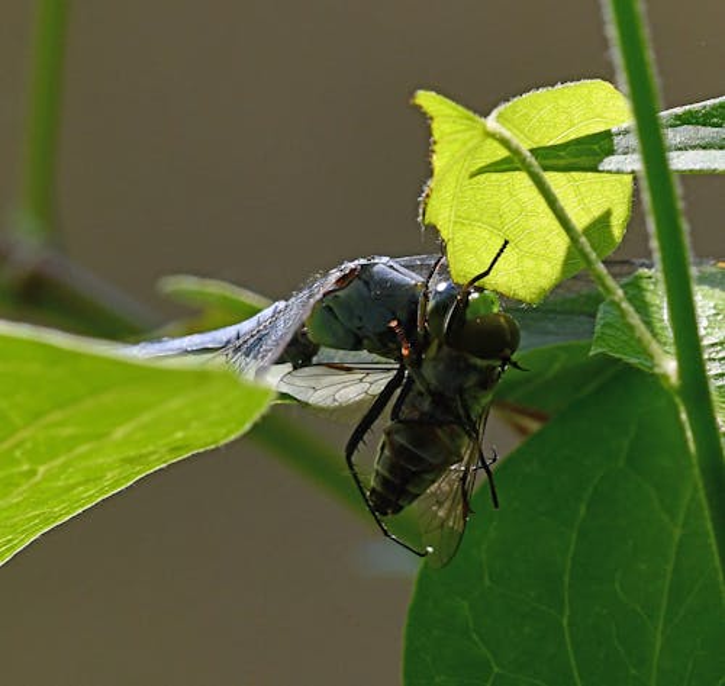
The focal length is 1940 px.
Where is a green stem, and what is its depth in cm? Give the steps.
Location: (585, 250)
Opposite edges: (492, 119), (672, 383)
Size in the image = √((672 - 492)² + (383 - 119)²) = 320 px
Physical size ≈ 1.7 cm
Depth = focal length × physical size / size in the image = 1940 × 1.7 / 320 = 10.3 cm
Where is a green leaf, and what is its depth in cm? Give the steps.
Location: (516, 195)
Opposite edges: (464, 282), (586, 81)
Size in the image = √((586 - 464)² + (282 - 81)²) = 235 px
Physical size ≈ 1.4 cm
Depth = focal length × physical size / size in the image = 1940 × 1.4 / 235 = 11.6 cm
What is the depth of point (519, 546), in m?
0.12
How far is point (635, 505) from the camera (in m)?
0.12
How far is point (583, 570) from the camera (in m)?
0.12
